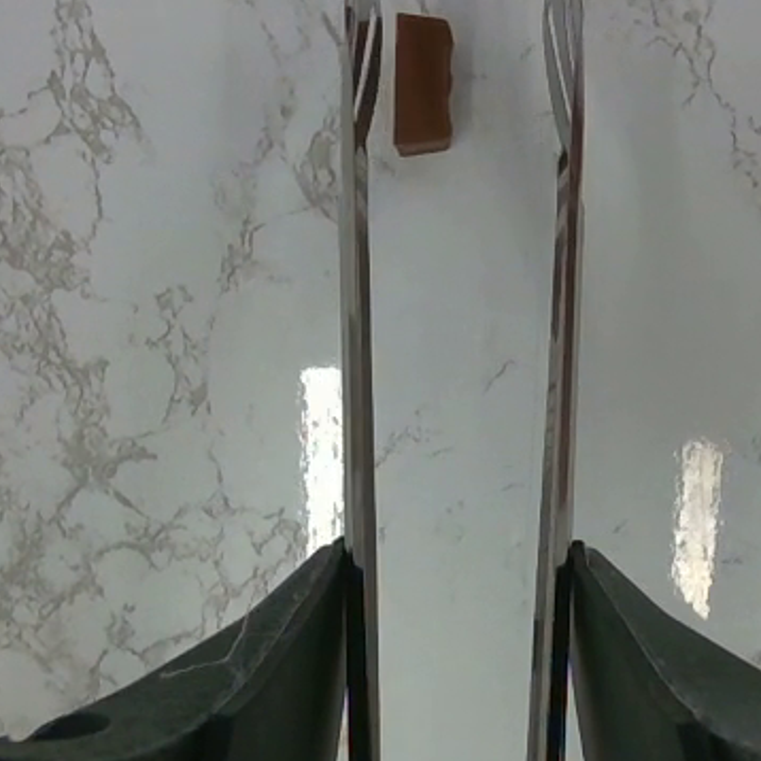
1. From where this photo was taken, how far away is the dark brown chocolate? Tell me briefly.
Close to 0.242 metres.
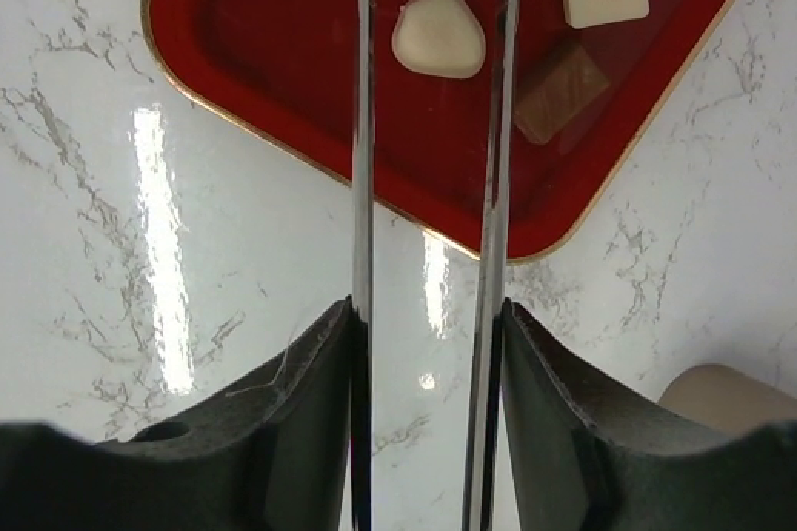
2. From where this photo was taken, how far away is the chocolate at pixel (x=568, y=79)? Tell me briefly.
Close to 0.210 metres.
